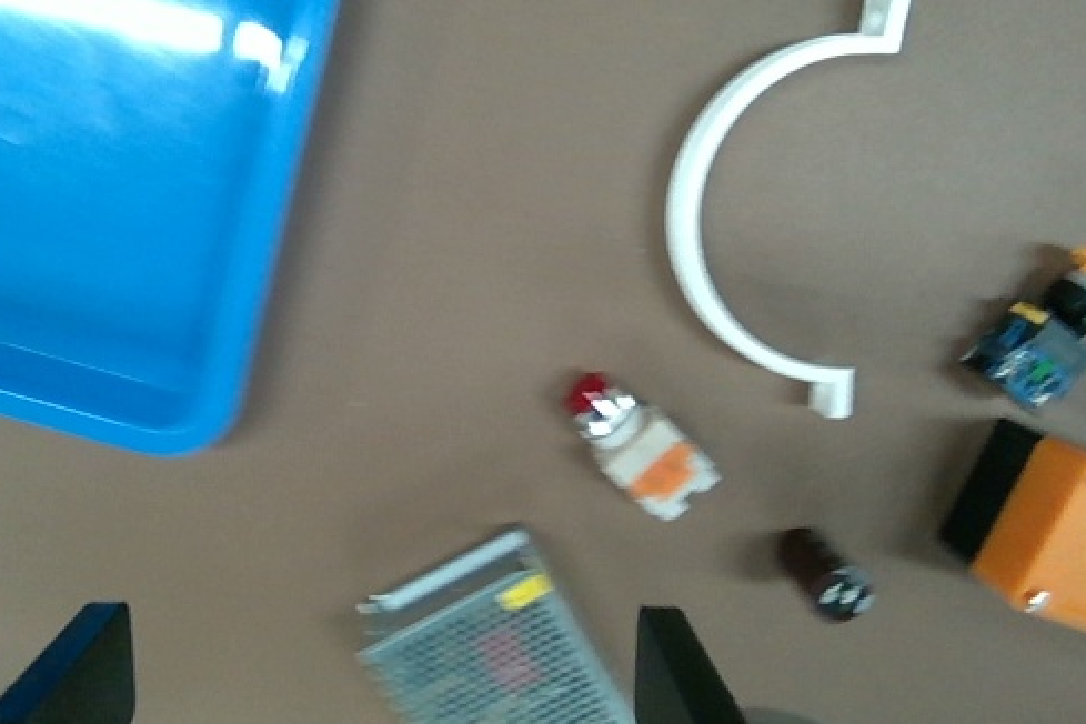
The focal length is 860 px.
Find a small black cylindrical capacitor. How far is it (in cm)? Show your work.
Location: (838, 587)
Endpoints: (782, 534), (861, 612)
Apparent span = √((861 − 782)² + (612 − 534)²) = 111 px
True span ≈ 5.3 cm
Distance = focal length × true span / apparent span = 860 × 5.3 / 111 = 41.1 cm
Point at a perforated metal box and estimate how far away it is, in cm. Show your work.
Location: (483, 658)
Endpoints: (403, 721), (573, 621)
Apparent span = √((573 − 403)² + (721 − 621)²) = 197 px
True span ≈ 10.3 cm
Distance = focal length × true span / apparent span = 860 × 10.3 / 197 = 45.0 cm
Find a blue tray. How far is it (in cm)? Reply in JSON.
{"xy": [23, 52], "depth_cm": 39.9}
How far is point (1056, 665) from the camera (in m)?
0.481
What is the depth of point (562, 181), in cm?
41.7
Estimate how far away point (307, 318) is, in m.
0.430
